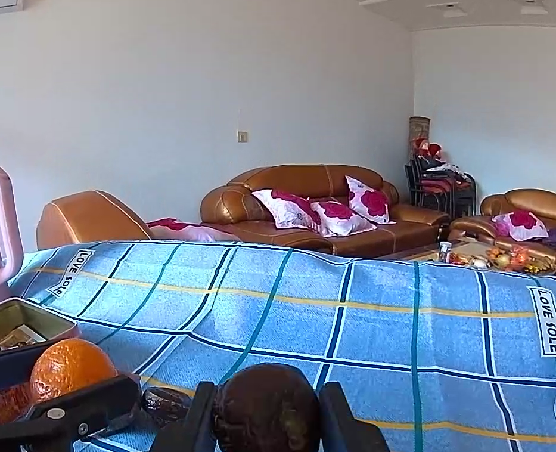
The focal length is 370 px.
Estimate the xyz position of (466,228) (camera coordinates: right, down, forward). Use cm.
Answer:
(167.9, -3.9, 297.9)

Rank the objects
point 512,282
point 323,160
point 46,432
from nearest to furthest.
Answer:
1. point 46,432
2. point 512,282
3. point 323,160

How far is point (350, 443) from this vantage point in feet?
0.250

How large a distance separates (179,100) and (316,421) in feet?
8.846

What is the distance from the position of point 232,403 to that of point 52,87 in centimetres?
252.7

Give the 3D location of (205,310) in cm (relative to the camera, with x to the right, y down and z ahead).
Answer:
(-8.1, 9.2, 39.1)

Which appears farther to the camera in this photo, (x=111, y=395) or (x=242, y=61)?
(x=242, y=61)

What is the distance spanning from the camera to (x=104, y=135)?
2.199 metres

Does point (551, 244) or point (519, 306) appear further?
point (551, 244)

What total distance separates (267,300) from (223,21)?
2860 mm

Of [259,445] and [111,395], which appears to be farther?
[111,395]

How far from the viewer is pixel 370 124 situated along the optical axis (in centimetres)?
376.9

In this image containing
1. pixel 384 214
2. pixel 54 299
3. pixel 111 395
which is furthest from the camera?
pixel 384 214

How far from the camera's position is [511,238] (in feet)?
8.631

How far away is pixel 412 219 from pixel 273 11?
2.245 m

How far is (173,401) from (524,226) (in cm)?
327.4

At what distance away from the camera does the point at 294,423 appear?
92 millimetres

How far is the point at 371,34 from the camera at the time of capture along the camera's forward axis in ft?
11.978

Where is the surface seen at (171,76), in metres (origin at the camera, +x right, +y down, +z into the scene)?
(-0.744, -1.118, 2.435)

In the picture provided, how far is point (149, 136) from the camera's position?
7.878 feet

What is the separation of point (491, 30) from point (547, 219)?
2285 millimetres

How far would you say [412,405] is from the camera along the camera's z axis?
0.774 ft

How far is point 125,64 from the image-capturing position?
2208mm
